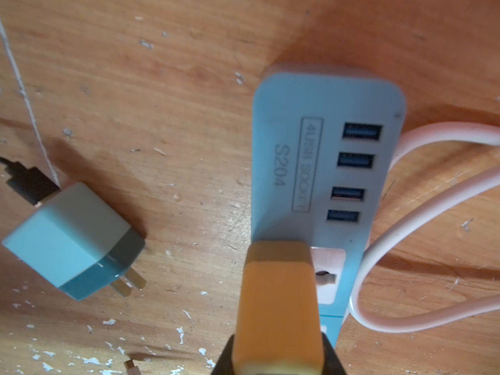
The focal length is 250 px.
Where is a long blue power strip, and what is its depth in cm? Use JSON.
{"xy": [328, 115], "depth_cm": 8.0}
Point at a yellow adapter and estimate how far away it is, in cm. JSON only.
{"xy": [277, 350], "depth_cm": 7.1}
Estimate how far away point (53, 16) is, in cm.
9.3
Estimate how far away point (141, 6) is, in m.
0.09
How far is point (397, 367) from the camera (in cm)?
20.6
